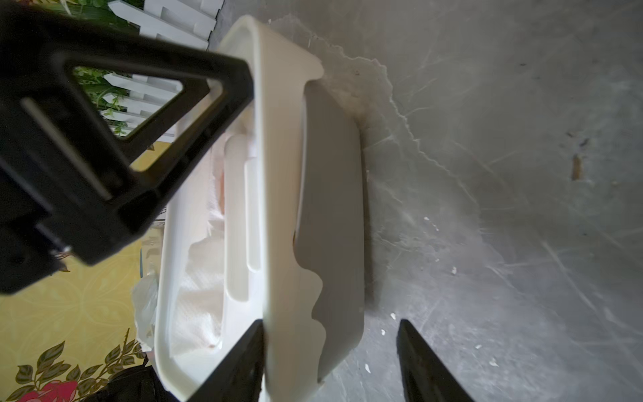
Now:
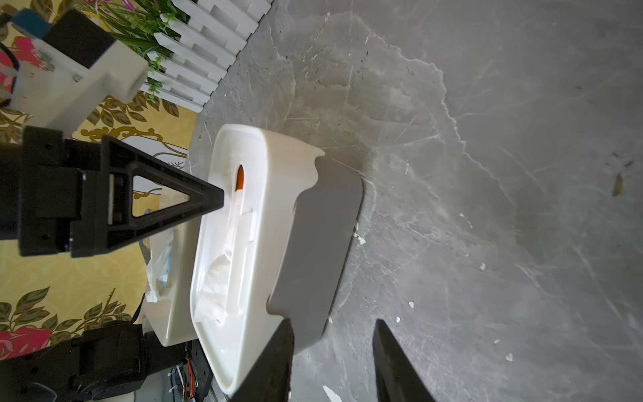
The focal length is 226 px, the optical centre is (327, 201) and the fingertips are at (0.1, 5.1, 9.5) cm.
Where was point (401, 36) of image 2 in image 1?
[340, 34]
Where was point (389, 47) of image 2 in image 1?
[331, 47]
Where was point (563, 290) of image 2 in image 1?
[536, 287]
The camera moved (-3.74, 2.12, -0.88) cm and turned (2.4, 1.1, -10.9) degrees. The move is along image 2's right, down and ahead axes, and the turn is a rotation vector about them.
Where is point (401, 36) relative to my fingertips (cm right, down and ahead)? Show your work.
Same point in image 1: (340, 34)
Lens distortion: small
With the camera's turn undone = (340, 34) rotated by (-2.4, -1.1, 10.9) degrees = (365, 53)
Disparity in x = 365 - 401 = -36 px
Pixels from centre = 365 - 327 = 38 px
Depth = (focal length * move right - pixels from centre * move ahead) / disparity = (226 * (-3.74) - 38 * (-0.88)) / (-36) = (-845.24 - (-33.44)) / (-36) = -811.8 / (-36) = 22.5 cm
Right of the camera ~ 7.3 cm
Down from the camera ~ -15.3 cm
Offset = (right, down, depth) - fingertips = (7.3, -15.3, 22.5) - (0.1, 5.1, 9.5) = (7.2, -20.4, 13.0) cm
Would the fingertips close on that exact spot? no
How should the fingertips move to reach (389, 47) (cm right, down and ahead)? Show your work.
Same point in image 1: (331, 47)
Lens distortion: small
With the camera's turn undone = (331, 47) rotated by (-2.4, -1.1, 10.9) degrees = (354, 64)
Disparity in x = 354 - 389 = -35 px
Pixels from centre = 354 - 327 = 27 px
Depth = (focal length * move right - pixels from centre * move ahead) / disparity = (226 * (-3.74) - 27 * (-0.88)) / (-35) = (-845.24 - (-23.76)) / (-35) = -821.48 / (-35) = 23.5 cm
Right of the camera ~ 6.4 cm
Down from the camera ~ -15.0 cm
Offset = (right, down, depth) - fingertips = (6.4, -15.0, 23.5) - (0.1, 5.1, 9.5) = (6.3, -20.1, 14.0) cm
Would the fingertips close on that exact spot? no
